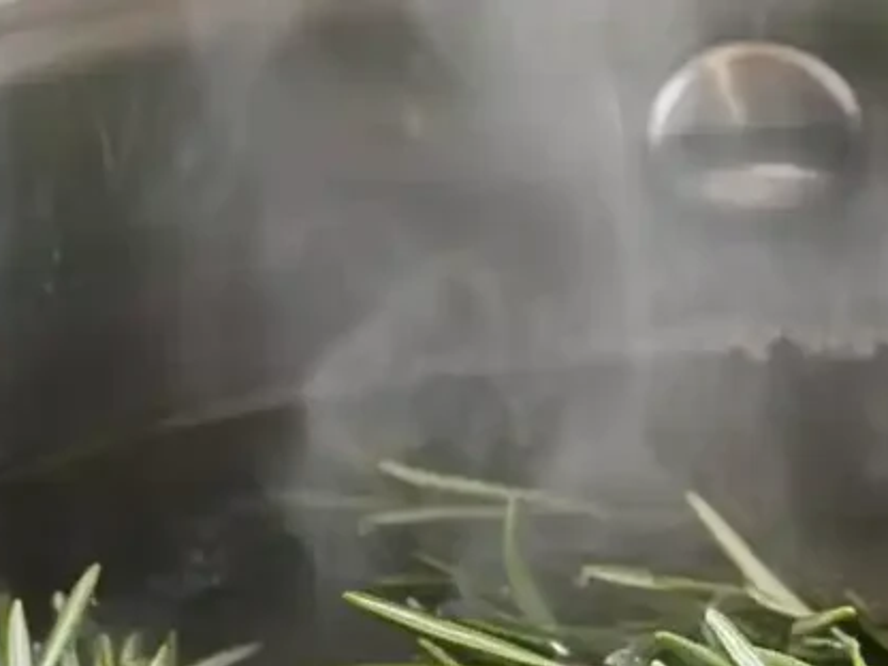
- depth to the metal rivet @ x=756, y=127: 15.6 inches
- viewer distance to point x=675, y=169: 15.7 inches
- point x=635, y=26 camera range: 15.3 inches
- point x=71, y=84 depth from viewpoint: 14.6 inches
